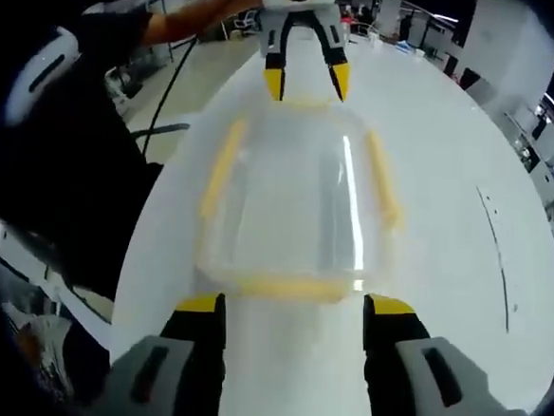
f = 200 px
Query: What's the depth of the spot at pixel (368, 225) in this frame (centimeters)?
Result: approximately 21.4cm
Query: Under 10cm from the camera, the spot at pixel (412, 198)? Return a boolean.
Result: false
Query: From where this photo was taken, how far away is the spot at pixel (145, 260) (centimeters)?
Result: approximately 19.7cm
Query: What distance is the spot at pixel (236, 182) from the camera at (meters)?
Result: approximately 0.250m
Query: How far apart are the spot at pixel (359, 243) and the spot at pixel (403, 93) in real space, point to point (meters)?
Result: approximately 0.509m
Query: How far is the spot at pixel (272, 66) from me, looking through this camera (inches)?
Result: approximately 7.4in
